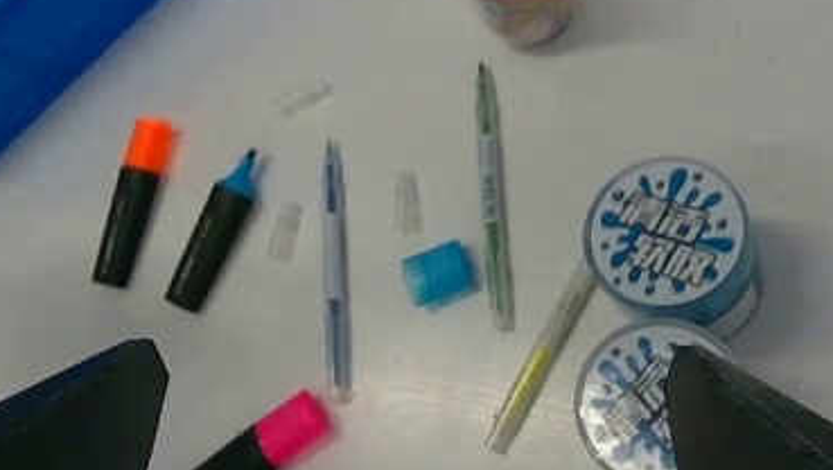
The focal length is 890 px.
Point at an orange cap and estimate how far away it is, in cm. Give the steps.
Location: (150, 148)
Endpoints: (143, 169), (160, 118)
Span in the image = √((160 - 143)² + (169 - 118)²) = 54 px
Real span ≈ 3.3 cm
Depth = focal length × real span / span in the image = 890 × 3.3 / 54 = 54.4 cm
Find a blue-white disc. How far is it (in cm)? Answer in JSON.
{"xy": [621, 419], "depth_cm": 32.4}
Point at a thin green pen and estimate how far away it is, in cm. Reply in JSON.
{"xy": [486, 107], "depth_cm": 46.2}
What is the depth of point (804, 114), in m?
0.399
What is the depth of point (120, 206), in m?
0.530
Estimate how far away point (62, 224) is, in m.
0.566
